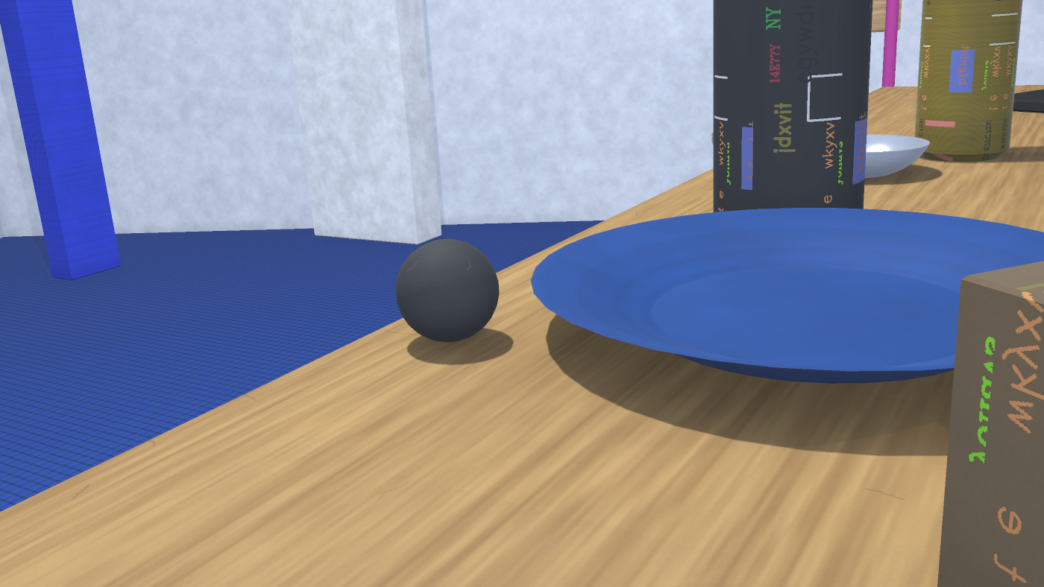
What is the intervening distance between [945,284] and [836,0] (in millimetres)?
156

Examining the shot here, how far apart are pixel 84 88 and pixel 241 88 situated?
2.025ft

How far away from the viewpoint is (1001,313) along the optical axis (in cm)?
15.0

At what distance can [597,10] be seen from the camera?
3.323 m

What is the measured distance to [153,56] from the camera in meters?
3.591

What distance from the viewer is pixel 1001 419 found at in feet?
0.504

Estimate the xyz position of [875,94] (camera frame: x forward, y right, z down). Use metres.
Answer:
(1.147, 0.427, -0.240)

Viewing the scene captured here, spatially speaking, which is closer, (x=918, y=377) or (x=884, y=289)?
(x=918, y=377)

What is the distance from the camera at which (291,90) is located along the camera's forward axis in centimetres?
355.7

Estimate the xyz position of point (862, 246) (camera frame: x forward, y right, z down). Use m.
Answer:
(0.430, 0.154, -0.021)

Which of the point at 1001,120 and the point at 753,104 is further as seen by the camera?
the point at 1001,120

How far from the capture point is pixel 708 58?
3.319 metres

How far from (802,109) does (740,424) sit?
0.240m

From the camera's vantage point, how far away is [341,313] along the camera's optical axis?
8.516 feet

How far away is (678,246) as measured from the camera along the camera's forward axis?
43.9cm

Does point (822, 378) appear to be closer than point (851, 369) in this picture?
No

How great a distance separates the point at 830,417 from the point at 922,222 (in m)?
0.187
